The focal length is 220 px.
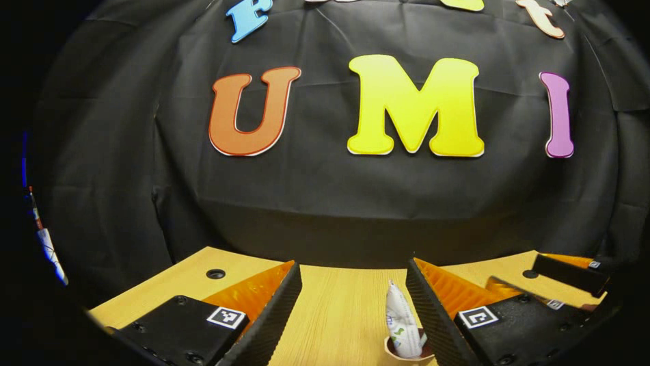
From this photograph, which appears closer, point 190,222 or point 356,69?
point 356,69

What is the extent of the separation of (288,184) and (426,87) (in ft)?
1.407

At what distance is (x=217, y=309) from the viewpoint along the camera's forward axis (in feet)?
0.237

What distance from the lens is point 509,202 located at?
407mm

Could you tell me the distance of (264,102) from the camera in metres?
0.524

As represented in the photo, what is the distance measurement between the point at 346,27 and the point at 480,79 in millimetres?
410

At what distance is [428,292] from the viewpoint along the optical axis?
93 millimetres

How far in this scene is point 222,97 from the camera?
0.539 metres

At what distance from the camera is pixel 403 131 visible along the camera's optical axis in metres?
0.460

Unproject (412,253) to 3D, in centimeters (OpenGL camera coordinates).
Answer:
(20.7, -19.9, -47.7)

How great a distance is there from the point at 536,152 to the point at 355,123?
505mm

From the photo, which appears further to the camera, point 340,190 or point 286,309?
point 340,190

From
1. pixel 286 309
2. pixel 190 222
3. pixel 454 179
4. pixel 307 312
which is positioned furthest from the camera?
pixel 190 222

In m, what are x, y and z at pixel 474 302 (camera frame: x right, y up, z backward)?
(0.067, -0.067, -0.071)

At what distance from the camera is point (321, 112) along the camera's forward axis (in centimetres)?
50.0

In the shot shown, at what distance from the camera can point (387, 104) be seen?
1.523 feet

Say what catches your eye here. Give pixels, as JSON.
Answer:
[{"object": "toothpaste tube", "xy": [400, 326]}]

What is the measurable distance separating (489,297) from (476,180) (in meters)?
0.458
